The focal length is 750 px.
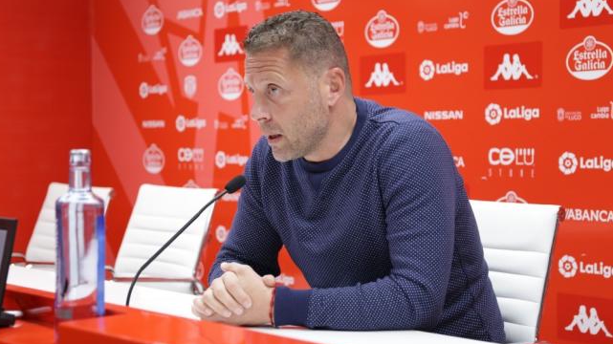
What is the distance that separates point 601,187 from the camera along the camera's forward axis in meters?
3.26

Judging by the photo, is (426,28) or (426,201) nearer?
(426,201)

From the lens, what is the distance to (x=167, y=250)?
3285 millimetres

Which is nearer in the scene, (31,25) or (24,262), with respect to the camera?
(24,262)

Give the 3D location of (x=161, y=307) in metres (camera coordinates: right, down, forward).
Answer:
(-0.34, 0.32, 1.77)

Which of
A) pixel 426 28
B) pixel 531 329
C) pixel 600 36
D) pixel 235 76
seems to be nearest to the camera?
pixel 531 329

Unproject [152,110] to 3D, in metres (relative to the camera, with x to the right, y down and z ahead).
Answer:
(-1.10, -0.44, 5.34)

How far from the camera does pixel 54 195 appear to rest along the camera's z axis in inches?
166

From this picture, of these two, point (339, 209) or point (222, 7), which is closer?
point (339, 209)

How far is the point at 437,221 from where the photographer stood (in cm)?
161

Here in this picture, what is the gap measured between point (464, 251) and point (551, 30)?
6.33ft

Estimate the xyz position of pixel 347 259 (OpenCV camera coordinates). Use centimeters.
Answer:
(10, 21, 180)

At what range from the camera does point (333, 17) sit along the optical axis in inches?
169

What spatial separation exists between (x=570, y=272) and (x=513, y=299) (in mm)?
1459

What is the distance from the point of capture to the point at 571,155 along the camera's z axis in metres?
3.35

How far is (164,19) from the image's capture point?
17.2 ft

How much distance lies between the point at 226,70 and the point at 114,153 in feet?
4.31

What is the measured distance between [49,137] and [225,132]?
1502 mm

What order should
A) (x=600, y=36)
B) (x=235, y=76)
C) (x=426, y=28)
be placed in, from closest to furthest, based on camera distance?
(x=600, y=36) → (x=426, y=28) → (x=235, y=76)

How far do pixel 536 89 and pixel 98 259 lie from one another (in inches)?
103

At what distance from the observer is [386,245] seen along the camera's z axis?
1.76 m

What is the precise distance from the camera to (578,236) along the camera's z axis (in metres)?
3.33

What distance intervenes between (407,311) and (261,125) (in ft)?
1.89
